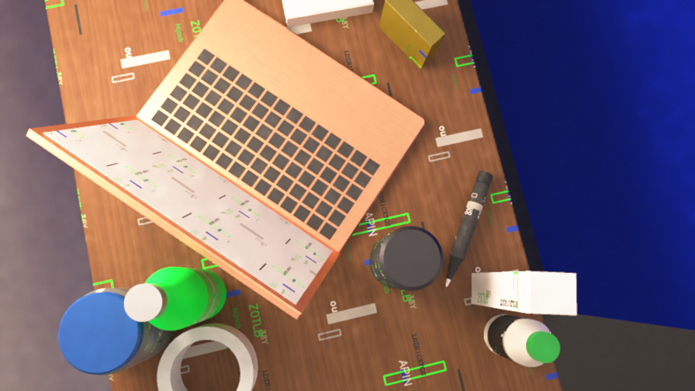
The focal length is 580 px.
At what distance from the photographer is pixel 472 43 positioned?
5.151ft

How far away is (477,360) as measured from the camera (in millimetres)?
697

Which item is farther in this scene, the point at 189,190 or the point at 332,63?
the point at 332,63

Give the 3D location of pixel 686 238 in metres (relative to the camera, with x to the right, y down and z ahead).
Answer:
(0.526, 0.067, 0.901)

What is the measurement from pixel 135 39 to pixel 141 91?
70mm

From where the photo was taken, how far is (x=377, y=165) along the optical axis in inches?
28.01

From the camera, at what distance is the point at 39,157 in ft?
3.494

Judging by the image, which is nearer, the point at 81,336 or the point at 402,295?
the point at 81,336

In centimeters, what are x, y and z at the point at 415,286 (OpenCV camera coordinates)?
(6.8, 9.2, 58.4)

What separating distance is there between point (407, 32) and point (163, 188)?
0.338 m

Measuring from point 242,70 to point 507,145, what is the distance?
985 mm

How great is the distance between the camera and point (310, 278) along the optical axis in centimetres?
58.9

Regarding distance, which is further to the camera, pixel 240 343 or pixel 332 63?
pixel 332 63

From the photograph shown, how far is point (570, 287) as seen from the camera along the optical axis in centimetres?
51.7

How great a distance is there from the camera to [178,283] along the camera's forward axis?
0.528 meters

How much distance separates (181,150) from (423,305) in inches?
13.60

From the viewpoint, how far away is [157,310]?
463mm
